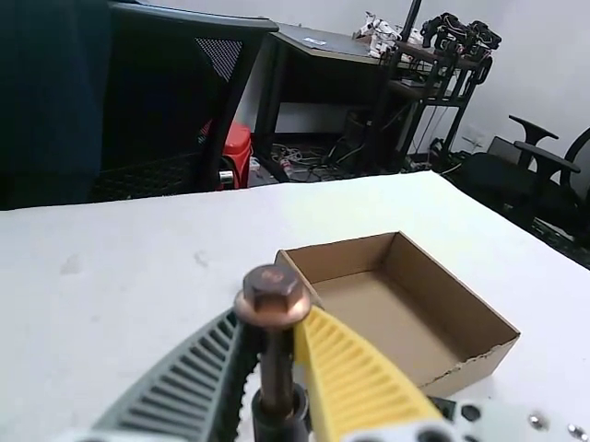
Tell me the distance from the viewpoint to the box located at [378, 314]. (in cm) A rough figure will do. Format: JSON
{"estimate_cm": 46}

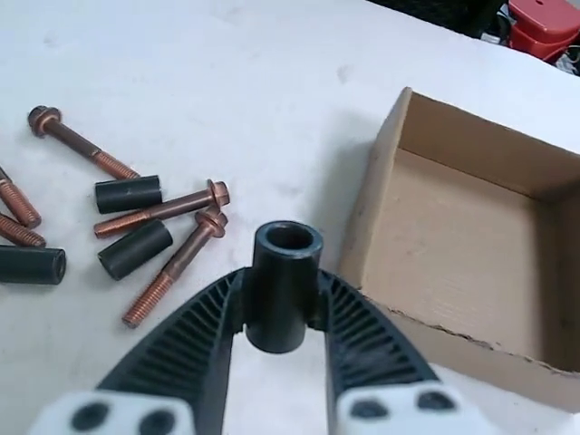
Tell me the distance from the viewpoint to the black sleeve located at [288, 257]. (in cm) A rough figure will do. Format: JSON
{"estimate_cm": 11}

